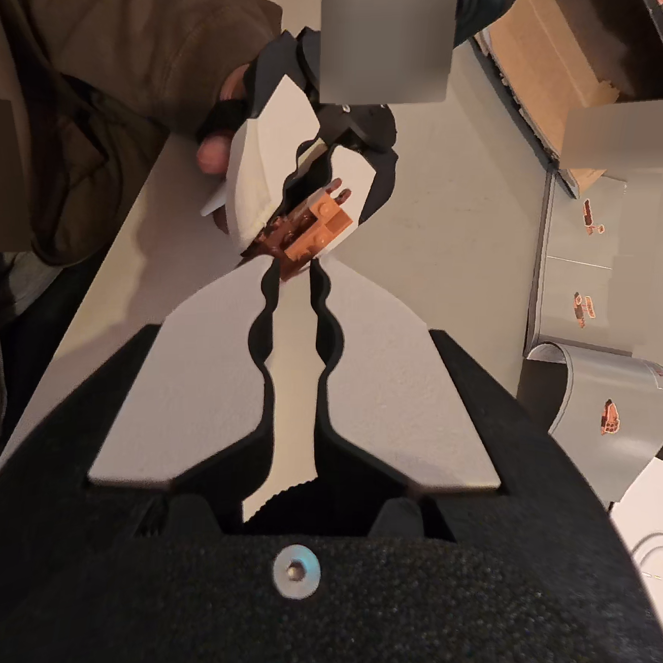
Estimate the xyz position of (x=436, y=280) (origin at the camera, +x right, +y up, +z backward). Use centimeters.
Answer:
(9.5, 5.1, -38.7)

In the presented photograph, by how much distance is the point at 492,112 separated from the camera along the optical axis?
385mm

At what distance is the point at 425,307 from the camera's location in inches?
15.22

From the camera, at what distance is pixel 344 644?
0.160 ft

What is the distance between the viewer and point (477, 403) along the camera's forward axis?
8.3cm

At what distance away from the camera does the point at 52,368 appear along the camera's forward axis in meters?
0.29

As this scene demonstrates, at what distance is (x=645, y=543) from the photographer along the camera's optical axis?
1.617 feet

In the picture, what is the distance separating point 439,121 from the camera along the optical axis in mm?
369

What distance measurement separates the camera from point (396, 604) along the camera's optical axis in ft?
0.17

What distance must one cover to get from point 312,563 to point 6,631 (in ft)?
0.11

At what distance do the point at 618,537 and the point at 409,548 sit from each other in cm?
3.2

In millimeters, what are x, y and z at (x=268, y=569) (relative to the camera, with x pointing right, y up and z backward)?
(-8, -29, -54)

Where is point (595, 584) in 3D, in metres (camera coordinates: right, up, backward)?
(0.034, -0.032, -0.061)

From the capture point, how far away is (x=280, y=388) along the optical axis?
0.35 meters
